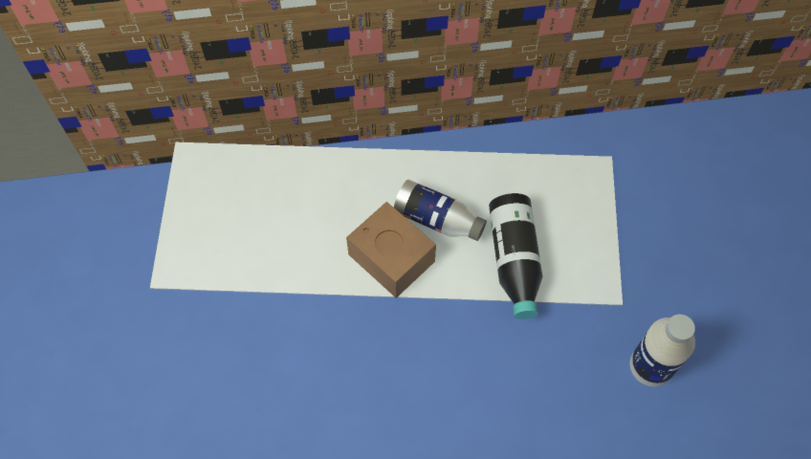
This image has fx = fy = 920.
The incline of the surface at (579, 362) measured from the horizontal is 0°.
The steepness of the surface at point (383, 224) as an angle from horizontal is 0°.
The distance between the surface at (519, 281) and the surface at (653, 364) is 0.19 meters.
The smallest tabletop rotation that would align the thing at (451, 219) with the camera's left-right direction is 26°.
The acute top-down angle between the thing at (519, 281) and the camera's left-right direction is 86°.
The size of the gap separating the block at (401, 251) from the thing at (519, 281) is 0.08 meters.
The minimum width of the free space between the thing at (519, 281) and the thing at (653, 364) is 0.13 meters.
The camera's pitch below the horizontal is 63°.
